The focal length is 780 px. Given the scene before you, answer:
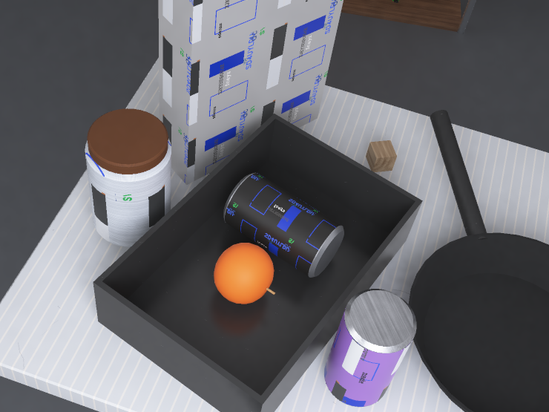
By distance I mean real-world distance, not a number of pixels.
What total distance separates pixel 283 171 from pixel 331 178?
6.9 cm

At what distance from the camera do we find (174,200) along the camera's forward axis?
0.910 metres

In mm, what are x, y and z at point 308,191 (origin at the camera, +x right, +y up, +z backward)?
(41, 18, -938)

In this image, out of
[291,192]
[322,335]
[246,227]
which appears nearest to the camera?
[322,335]

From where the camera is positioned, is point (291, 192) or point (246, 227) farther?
point (291, 192)

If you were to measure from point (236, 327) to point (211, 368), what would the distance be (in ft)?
0.367

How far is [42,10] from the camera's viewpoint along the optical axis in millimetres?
2186

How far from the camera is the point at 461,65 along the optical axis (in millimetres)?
2243

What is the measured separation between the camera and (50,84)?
6.601 ft

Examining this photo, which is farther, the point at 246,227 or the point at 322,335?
the point at 246,227

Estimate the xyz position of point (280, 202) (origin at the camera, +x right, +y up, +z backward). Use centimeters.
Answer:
(0.7, 0.4, -83.7)

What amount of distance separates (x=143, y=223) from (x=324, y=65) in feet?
0.971

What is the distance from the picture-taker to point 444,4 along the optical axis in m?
2.392

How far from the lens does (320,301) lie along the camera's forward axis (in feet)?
2.769

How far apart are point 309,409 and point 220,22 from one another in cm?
38.9

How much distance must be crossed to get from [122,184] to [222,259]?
126mm

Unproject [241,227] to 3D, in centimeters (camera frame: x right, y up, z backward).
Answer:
(-3.6, -2.3, -85.2)

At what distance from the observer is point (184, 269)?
849mm

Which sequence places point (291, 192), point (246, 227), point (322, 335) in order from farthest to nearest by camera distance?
point (291, 192)
point (246, 227)
point (322, 335)

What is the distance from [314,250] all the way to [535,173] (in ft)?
1.179

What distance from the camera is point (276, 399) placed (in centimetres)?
73.4

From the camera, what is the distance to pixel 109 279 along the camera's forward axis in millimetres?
757

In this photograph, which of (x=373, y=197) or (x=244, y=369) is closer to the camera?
(x=244, y=369)
